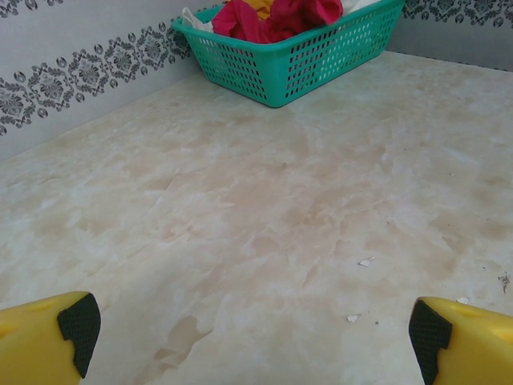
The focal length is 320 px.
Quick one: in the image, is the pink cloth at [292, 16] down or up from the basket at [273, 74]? up
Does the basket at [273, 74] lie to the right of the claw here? yes
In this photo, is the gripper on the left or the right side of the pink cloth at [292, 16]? left
